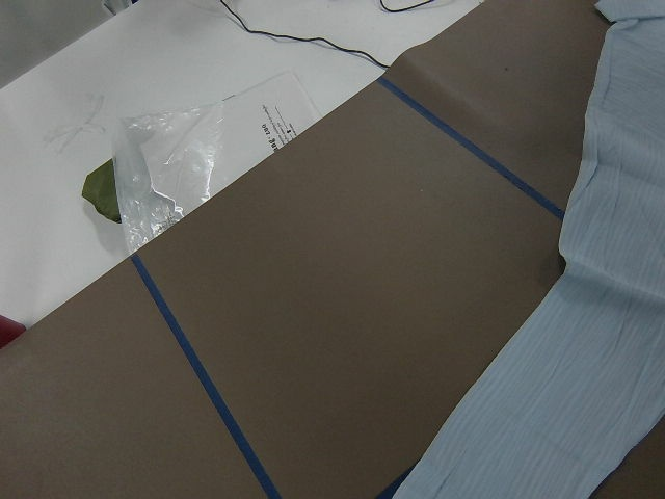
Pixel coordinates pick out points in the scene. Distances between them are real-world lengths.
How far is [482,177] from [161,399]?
43.0 centimetres

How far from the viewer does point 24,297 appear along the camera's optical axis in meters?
0.738

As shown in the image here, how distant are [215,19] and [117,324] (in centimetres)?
69.4

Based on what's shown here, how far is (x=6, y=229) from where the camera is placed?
817 mm

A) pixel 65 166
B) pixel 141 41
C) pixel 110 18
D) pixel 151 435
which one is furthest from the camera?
pixel 110 18

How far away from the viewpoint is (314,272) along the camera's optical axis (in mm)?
542

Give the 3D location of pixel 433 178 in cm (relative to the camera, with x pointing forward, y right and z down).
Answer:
(56.9, 11.8, -8.7)

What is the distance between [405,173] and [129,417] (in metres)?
0.410

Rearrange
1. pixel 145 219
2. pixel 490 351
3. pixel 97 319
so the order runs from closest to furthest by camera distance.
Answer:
1. pixel 490 351
2. pixel 97 319
3. pixel 145 219

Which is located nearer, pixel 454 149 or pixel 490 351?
pixel 490 351

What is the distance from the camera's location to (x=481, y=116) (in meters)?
0.596

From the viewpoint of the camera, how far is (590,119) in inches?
22.00

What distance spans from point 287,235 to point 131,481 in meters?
0.302

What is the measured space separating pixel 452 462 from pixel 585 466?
4.27 inches

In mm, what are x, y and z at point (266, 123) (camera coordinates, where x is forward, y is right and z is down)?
(811, -112, -217)

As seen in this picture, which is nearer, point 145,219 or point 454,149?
point 454,149

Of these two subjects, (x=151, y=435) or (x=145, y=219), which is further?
(x=145, y=219)

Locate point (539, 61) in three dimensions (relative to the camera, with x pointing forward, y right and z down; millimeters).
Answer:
(619, 265, -244)

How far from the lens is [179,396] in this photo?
506 mm

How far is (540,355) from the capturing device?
45.2 cm

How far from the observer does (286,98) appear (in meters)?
0.832

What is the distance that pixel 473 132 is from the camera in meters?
0.588

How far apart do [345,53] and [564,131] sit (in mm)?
437
